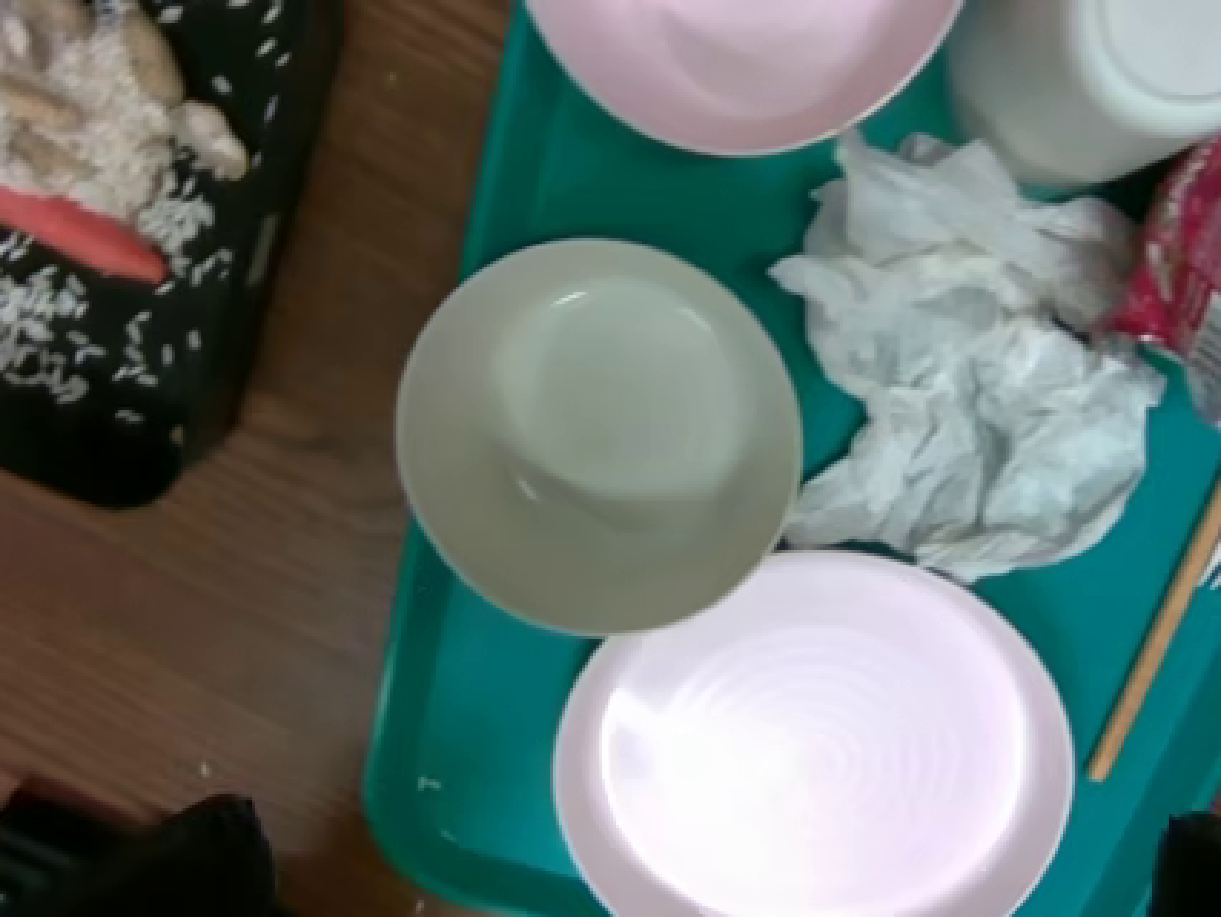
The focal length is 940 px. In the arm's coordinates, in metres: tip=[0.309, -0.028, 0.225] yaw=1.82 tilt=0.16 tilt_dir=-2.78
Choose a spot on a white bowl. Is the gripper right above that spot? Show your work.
White bowl: at (815, 760)
Spot straight below the gripper: (724, 427)
Error right in the image: about 0.036 m
Error up in the image: about -0.130 m
Image right, in the arm's axes = (cos(yaw), sin(yaw)) = (cos(1.82), sin(1.82)) = (-0.247, 0.969)
Image up, in the arm's axes = (-sin(yaw), cos(yaw)) = (-0.969, -0.247)
Move = error right * image right + error up * image up = 0.036 * (-0.247, 0.969) + (-0.130) * (-0.969, -0.247) = (0.117, 0.067) m
Target = tip + move = (0.309, -0.028) + (0.117, 0.067) = (0.426, 0.039) m
Distance to move = sqrt(0.117^2 + 0.067^2) = 0.135 m
Lined up (within 0.02 m)? 0.135 >= 0.02, so no
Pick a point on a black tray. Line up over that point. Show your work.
Black tray: at (110, 459)
Spot straight below the gripper: (724, 427)
Error right in the image: about -0.213 m
Error up in the image: about -0.017 m
Image right, in the arm's axes = (cos(yaw), sin(yaw)) = (cos(1.82), sin(1.82)) = (-0.247, 0.969)
Image up, in the arm's axes = (-sin(yaw), cos(yaw)) = (-0.969, -0.247)
Move = error right * image right + error up * image up = -0.213 * (-0.247, 0.969) + (-0.017) * (-0.969, -0.247) = (0.069, -0.202) m
Target = tip + move = (0.309, -0.028) + (0.069, -0.202) = (0.378, -0.230) m
Distance to move = sqrt(0.069^2 + (-0.202)^2) = 0.213 m
Lined up to begin with (within 0.02 m)? 0.213 >= 0.02, so no
